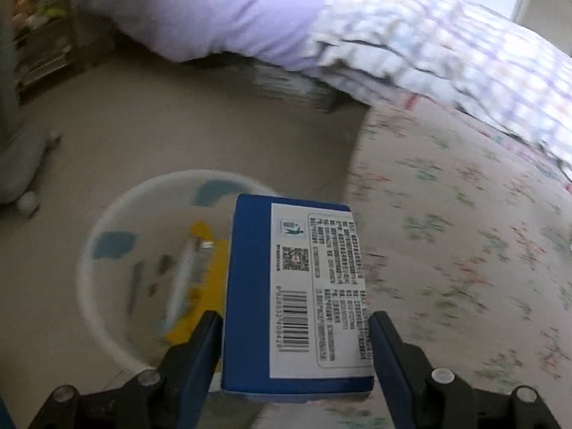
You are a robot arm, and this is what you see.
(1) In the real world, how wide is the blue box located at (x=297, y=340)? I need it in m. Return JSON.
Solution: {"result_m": 0.055}
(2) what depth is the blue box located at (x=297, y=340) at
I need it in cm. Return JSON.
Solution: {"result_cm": 10.8}
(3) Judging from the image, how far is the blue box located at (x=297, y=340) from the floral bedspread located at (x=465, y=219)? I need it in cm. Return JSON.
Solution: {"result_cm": 23.9}
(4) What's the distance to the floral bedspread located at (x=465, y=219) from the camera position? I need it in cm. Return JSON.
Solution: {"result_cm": 26.8}
